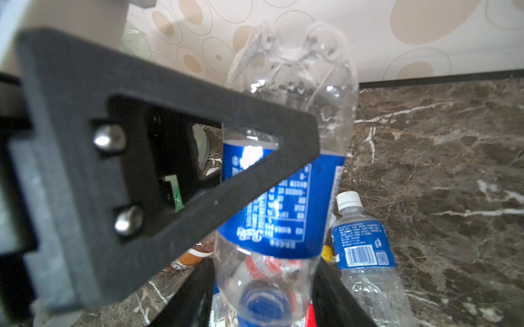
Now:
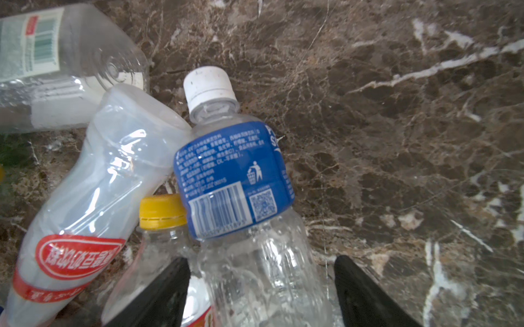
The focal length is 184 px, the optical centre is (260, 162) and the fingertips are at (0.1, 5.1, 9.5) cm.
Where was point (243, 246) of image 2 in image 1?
[372, 276]
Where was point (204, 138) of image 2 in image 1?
[355, 223]
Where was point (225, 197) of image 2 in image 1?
[364, 249]
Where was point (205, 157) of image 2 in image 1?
[355, 230]
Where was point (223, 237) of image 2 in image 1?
[363, 268]
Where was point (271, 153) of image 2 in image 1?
[385, 237]
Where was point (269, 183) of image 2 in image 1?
[384, 250]
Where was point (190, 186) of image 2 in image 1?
[346, 241]
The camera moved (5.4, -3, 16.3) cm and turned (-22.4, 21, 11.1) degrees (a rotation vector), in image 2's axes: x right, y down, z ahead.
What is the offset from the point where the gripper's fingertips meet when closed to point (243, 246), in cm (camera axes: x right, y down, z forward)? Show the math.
Match in image 1: (372, 276)
Lens distortion: small, but non-square pixels can throw off triangulation
Depth by eye ≈ 8.7 cm
Right of the camera ≈ -0.8 cm
Down from the camera ≈ 3.7 cm
Offset = (right, down, depth) - fingertips = (-0.8, 3.7, 8.7) - (0.1, 5.1, 9.5) = (-0.9, -1.4, -0.8) cm
Between the fingers? maybe
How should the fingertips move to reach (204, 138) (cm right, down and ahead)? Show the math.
Match in image 1: (355, 223)
Lens distortion: small
Corrected for the turn = (355, 223) rotated by (22.4, -21, -11.1) degrees = (280, 136)
Disparity in x = 280 - 204 = 76 px
Pixels from centre = 280 - 260 = 20 px
Depth = (focal length × move right - pixels from centre × move ahead) / disparity = (184 × 5.4 - 20 × 16.3) / 76 = (993.6 - 326) / 76 = 667.6 / 76 = 8.8 cm
Right of the camera = (x - centre x) × depth / focal length = (204 - 260) × 8.8 / 184 = -2.7 cm
Down from the camera = (y - centre y) × depth / focal length = (138 - 162) × 8.8 / 184 = -1.1 cm
Offset = (right, down, depth) - fingertips = (-2.7, -1.1, 8.8) - (0.1, 5.1, 9.5) = (-2.8, -6.2, -0.7) cm
Between the fingers? no
